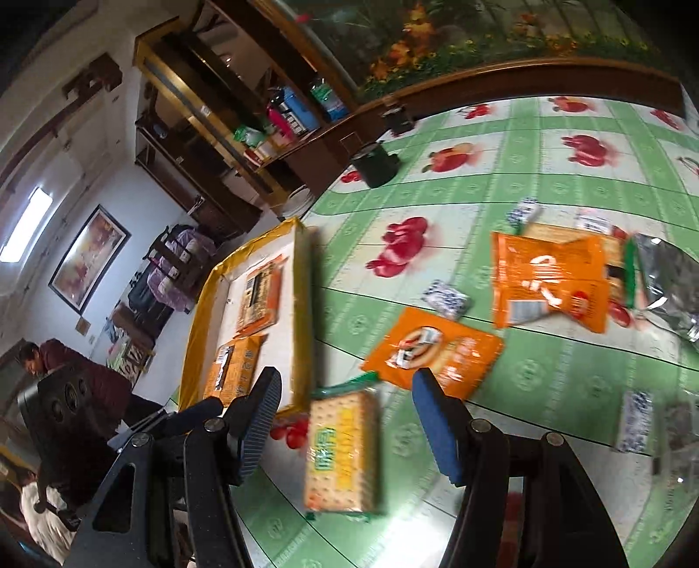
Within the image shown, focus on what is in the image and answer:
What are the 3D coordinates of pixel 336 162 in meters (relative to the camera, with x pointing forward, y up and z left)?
(1.407, 0.802, 0.053)

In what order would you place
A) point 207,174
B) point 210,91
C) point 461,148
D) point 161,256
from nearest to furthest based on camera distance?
point 461,148, point 210,91, point 161,256, point 207,174

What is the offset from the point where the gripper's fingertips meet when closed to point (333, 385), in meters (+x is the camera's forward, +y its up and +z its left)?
(0.090, -0.035, 0.011)

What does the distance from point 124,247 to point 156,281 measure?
1755mm

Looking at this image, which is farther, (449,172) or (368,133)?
(368,133)

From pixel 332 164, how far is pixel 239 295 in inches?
51.53

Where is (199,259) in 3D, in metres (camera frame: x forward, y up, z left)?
(2.974, 0.520, 1.823)

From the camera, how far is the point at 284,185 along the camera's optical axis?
2047 mm

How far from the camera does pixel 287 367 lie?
263mm

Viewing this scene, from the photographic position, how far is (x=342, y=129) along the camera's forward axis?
1.264 metres

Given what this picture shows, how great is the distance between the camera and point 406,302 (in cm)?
22.9

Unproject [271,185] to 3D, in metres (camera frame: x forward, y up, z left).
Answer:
(2.079, 0.994, 0.635)

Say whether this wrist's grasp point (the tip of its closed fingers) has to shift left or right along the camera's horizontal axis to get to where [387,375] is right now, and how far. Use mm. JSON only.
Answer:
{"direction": "right", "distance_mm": 30}

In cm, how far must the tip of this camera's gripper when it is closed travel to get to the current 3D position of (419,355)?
7.1

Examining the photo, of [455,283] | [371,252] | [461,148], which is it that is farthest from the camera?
[461,148]

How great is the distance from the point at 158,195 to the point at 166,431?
516.5 centimetres

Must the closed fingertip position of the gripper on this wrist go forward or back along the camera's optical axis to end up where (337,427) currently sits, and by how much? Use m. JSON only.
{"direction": "forward", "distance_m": 0.041}

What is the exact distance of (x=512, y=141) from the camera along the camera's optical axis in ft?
0.892

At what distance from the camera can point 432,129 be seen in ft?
1.421

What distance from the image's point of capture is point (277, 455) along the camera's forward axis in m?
0.203

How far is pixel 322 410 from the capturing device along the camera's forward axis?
18.7 cm

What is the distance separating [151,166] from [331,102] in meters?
4.189

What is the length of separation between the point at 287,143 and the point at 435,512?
2131 millimetres

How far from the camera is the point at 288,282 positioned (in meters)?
0.358

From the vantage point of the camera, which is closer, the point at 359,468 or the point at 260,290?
the point at 359,468

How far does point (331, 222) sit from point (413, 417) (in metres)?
0.327

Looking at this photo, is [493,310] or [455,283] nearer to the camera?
[493,310]
